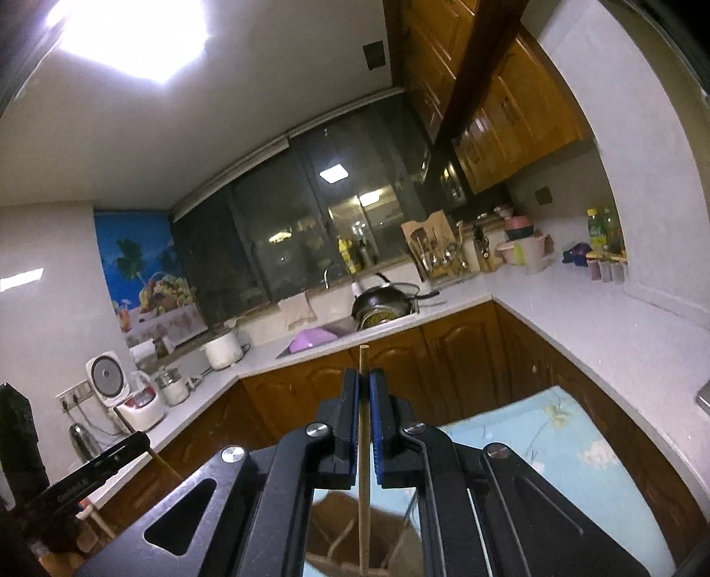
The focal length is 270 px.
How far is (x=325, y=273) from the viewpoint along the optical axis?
71.81 inches

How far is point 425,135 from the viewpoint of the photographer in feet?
5.362

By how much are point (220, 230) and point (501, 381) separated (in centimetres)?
228.5

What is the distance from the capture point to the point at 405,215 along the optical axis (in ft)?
5.799

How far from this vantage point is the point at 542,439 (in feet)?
1.177

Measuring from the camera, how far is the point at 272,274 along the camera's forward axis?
203.5 centimetres

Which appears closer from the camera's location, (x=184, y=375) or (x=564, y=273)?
(x=564, y=273)

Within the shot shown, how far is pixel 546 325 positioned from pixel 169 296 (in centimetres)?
237.9

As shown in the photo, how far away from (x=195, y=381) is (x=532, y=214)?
2.349m

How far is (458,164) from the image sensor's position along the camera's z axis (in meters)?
1.643

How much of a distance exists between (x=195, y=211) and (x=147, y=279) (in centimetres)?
77.5

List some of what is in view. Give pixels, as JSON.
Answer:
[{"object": "holder", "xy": [355, 528]}]

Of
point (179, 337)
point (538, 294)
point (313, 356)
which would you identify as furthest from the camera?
point (179, 337)

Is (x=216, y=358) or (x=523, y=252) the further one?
(x=216, y=358)

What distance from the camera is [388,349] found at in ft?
4.117

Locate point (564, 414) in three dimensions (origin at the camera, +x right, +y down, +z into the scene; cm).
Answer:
(38.5, 20.7, 37.9)

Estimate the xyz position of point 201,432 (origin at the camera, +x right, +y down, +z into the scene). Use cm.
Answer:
(-75.7, 60.8, 103.7)

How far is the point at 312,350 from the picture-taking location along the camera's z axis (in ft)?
4.413
